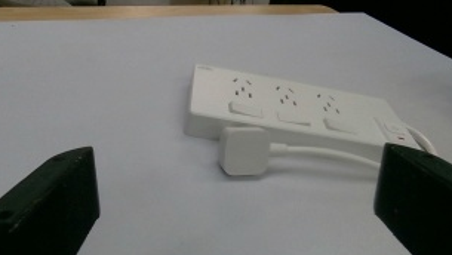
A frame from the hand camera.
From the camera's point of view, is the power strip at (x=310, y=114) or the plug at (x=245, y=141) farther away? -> the power strip
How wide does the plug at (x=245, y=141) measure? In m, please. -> 0.038 m
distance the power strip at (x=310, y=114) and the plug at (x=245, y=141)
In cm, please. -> 9.1 cm
